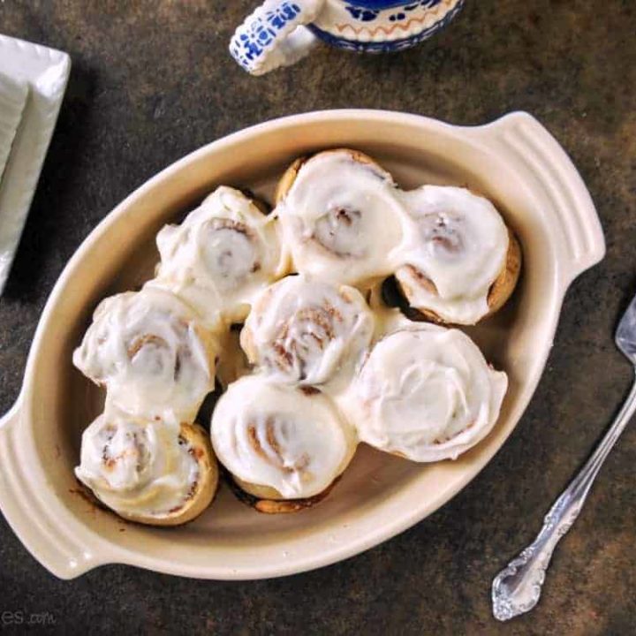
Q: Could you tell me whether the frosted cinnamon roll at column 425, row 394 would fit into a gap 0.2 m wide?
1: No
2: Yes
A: 2
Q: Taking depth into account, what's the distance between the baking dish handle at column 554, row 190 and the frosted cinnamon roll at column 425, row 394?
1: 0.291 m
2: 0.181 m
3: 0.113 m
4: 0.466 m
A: 3
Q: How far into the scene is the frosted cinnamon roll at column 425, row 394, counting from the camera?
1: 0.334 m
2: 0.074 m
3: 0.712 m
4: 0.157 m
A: 3
